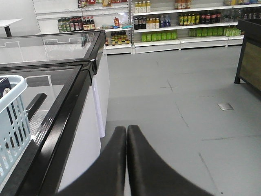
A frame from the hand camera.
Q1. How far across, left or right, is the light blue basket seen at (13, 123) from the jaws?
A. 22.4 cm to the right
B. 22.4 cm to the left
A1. B.

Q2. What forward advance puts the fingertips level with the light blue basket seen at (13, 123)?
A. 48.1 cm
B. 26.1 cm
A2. B.

